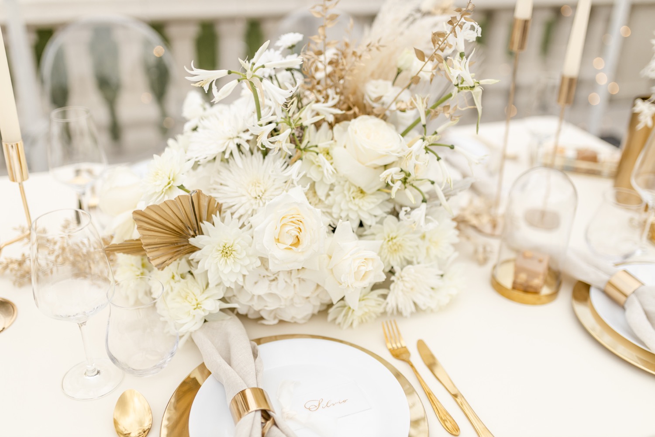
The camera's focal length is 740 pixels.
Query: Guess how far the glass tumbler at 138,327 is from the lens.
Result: 77.6 cm.
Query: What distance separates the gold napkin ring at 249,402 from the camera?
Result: 75.2 cm.
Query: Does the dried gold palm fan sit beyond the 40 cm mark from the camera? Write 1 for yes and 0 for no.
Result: 1
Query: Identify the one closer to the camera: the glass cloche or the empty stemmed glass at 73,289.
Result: The empty stemmed glass.
